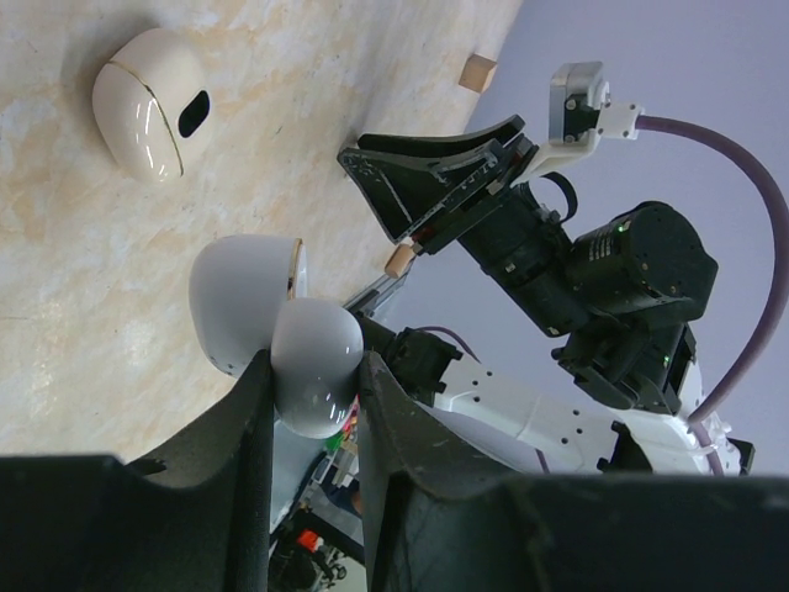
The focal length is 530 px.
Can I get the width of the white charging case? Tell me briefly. Around 1.6 inches across.
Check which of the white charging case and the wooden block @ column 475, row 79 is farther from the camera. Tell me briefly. The wooden block is deeper.
